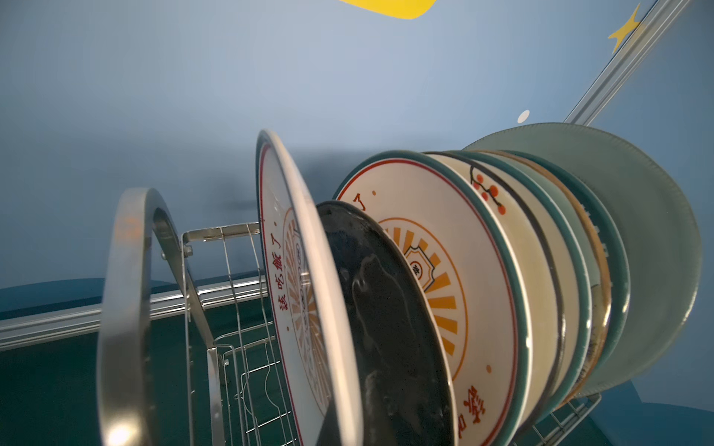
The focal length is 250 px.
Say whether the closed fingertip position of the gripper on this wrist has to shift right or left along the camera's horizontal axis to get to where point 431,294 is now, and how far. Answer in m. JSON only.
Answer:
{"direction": "right", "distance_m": 0.048}

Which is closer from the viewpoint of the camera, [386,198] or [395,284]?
[395,284]

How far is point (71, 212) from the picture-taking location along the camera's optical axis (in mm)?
302

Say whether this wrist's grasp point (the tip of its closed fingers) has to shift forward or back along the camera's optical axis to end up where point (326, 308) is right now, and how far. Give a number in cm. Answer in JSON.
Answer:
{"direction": "back", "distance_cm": 2.5}

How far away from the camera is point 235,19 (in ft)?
0.775

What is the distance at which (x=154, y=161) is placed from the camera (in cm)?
29.7

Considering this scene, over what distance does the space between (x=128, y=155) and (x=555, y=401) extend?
43.1 cm

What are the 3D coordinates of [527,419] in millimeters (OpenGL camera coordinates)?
(88, -84, -125)

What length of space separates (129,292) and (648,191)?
290mm

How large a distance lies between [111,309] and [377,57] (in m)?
0.340

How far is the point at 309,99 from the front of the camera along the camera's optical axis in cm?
31.3

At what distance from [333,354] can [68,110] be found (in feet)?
1.142

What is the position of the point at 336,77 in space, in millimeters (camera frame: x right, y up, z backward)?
(-20, 188, -307)

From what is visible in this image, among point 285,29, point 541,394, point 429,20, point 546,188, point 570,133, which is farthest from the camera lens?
point 429,20

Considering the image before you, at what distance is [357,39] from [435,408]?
0.336 meters

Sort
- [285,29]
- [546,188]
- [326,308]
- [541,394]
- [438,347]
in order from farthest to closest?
[285,29]
[546,188]
[541,394]
[438,347]
[326,308]

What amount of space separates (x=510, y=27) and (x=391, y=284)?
426 millimetres

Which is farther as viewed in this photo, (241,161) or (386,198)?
(241,161)

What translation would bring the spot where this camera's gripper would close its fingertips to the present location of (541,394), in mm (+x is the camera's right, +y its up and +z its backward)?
(92, -20, -26)

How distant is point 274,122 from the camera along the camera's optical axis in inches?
12.48

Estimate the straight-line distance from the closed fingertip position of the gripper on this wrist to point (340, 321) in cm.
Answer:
3.8

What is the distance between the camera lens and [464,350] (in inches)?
5.33

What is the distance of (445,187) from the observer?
13.3cm

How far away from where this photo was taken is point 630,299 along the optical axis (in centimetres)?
15.7

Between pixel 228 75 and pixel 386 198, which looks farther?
pixel 228 75

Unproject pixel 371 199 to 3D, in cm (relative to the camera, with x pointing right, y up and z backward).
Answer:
(1.3, 2.8, -18.2)

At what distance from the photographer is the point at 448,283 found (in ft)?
0.466
